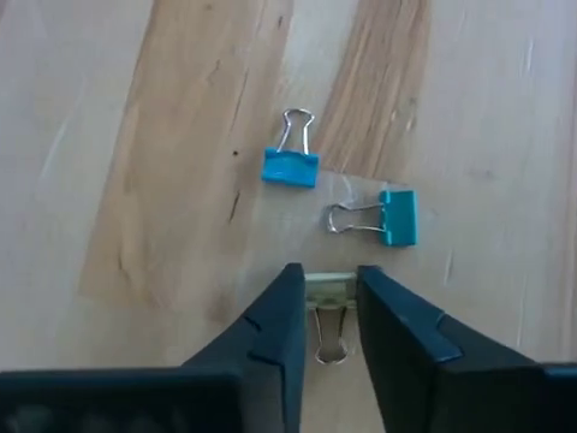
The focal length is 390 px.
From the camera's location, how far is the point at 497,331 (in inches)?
4.13

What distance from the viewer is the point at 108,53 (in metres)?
0.112

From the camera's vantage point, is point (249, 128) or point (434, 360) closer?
point (434, 360)

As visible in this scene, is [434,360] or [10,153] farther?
[10,153]

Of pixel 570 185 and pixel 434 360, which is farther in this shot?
pixel 570 185

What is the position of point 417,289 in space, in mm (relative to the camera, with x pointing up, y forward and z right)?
(-20, 105, 35)

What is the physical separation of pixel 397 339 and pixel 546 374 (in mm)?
38

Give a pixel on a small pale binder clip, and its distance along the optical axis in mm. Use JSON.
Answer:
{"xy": [331, 290], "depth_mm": 101}

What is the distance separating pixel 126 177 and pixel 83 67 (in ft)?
0.113

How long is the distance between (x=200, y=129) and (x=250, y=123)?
0.046ft

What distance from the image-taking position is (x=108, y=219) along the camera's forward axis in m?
0.106

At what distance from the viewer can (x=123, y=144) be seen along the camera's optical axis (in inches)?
4.29

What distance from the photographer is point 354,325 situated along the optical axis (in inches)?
4.06

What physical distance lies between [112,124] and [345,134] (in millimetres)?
65

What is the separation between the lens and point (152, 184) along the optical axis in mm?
108

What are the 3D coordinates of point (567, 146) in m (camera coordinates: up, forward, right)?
(0.021, 0.113, 0.084)

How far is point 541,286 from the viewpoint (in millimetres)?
107

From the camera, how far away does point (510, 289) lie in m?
0.107
